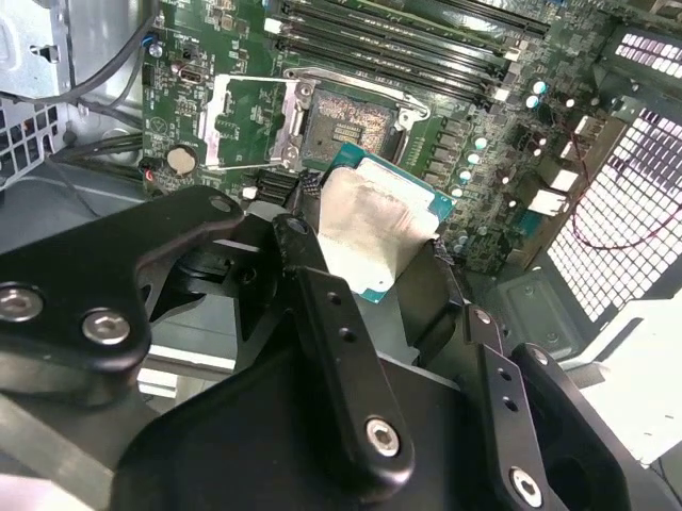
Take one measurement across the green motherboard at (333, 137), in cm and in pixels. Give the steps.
Actual size: about 30.0 cm
Endpoints: (144, 137), (565, 137)
Size in the image = 565 - 144 = 421 px
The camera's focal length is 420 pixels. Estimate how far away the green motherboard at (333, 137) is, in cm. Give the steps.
Distance from the camera = focal length * actual size / size in the image = 420 * 30.0 / 421 = 29.9 cm
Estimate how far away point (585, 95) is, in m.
0.280
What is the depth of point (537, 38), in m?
0.261
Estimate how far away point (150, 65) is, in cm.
27.6
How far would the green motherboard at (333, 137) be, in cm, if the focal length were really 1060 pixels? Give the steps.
Distance from the camera = focal length * actual size / size in the image = 1060 * 30.0 / 421 = 75.5 cm
